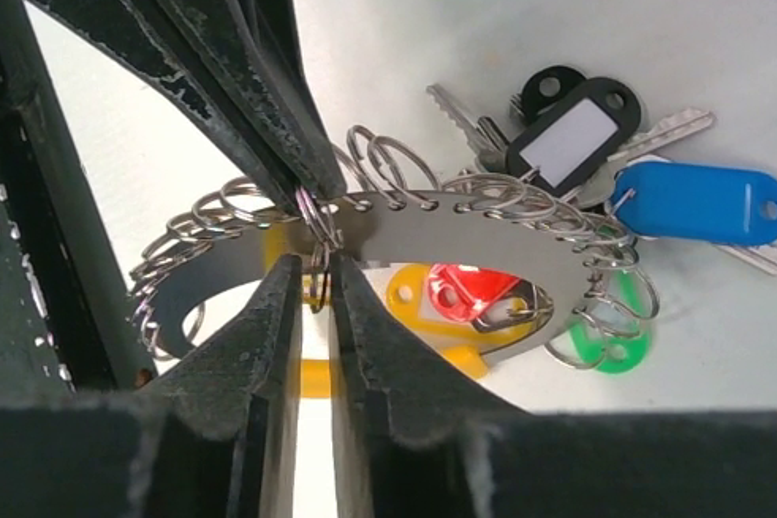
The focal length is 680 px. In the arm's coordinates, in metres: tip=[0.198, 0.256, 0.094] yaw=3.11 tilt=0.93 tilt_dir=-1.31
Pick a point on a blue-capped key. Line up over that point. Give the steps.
Blue-capped key: at (723, 206)
Going straight down, the gripper lands at: (409, 238)
Error right in the image ≈ 0.093 m
Error up in the image ≈ 0.011 m
Image right, in the arm's axes = (cos(yaw), sin(yaw)) = (cos(3.11), sin(3.11)) = (-1.000, 0.032)
Image up, in the arm's axes = (-sin(yaw), cos(yaw)) = (-0.032, -1.000)
Move = error right * image right + error up * image up = 0.093 * (-1.000, 0.032) + 0.011 * (-0.032, -1.000) = (-0.093, -0.008) m
Target = tip + move = (0.198, 0.256) + (-0.093, -0.008) = (0.105, 0.248) m
Distance to move = sqrt((-0.093)^2 + (-0.008)^2) = 0.093 m
Lined up already (within 0.02 m)? 0.093 >= 0.02, so no
